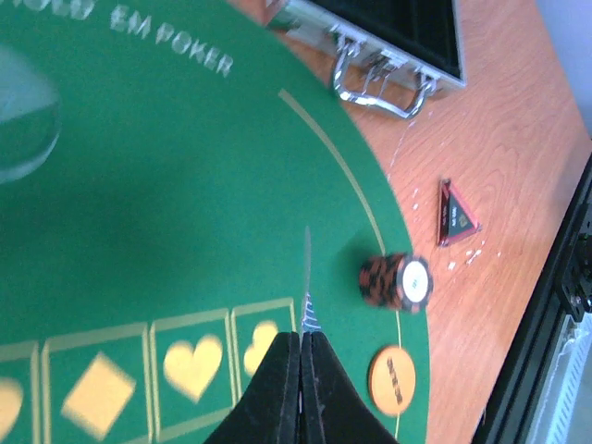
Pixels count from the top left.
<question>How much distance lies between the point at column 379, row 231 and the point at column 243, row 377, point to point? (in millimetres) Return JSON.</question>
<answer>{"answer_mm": 152}</answer>
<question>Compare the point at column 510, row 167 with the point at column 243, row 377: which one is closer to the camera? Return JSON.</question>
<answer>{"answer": "point at column 243, row 377"}</answer>
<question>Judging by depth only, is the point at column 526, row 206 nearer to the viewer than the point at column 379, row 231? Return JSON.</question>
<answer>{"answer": false}</answer>
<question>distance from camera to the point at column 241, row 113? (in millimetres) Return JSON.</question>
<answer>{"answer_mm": 234}</answer>
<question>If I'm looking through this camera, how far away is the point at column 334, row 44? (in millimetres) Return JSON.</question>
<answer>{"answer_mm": 273}</answer>
